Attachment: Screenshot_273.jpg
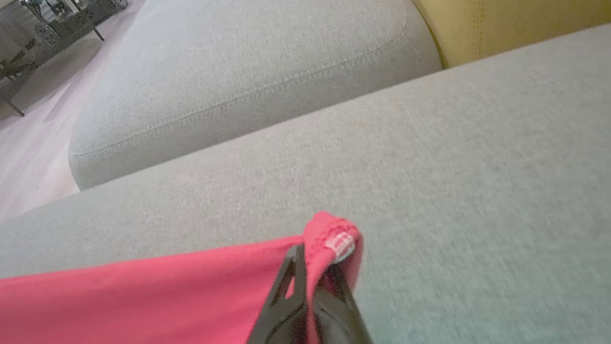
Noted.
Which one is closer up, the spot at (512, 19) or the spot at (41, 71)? spot at (512, 19)
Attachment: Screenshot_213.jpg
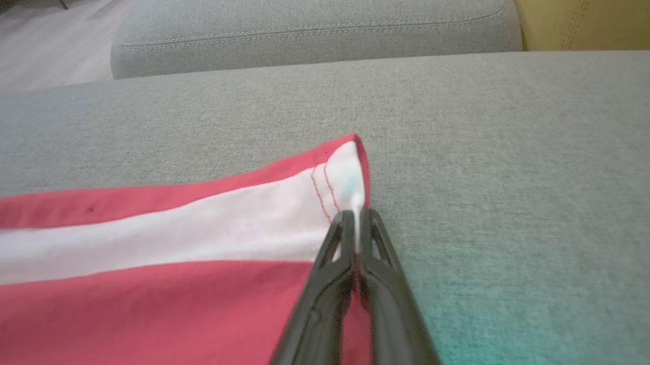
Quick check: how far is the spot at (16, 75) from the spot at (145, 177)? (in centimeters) 160.1
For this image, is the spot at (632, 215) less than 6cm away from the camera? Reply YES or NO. NO
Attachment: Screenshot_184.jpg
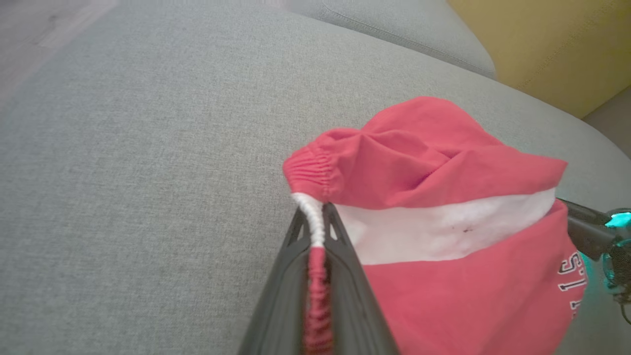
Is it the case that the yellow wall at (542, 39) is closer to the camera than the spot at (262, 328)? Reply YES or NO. NO
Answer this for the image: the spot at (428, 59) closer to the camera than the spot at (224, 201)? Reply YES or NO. NO
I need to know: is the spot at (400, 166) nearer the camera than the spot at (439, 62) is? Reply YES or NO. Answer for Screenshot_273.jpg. YES
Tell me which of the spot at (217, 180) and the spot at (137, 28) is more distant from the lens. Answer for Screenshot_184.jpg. spot at (137, 28)
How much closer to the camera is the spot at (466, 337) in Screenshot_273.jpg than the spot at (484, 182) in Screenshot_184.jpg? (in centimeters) 2.5
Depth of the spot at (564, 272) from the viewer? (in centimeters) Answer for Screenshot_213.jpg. 10.4
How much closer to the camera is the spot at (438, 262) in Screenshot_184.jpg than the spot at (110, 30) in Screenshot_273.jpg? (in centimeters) 221.3
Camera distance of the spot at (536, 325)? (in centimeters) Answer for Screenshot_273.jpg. 12.0
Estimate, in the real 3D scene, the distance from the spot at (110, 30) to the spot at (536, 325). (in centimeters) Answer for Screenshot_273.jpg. 280.7
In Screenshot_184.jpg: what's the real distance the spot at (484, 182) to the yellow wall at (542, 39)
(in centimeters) 74.9
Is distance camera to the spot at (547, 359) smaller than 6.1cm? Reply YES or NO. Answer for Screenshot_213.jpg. NO
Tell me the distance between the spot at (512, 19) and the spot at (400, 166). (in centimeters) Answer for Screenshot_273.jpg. 27.4
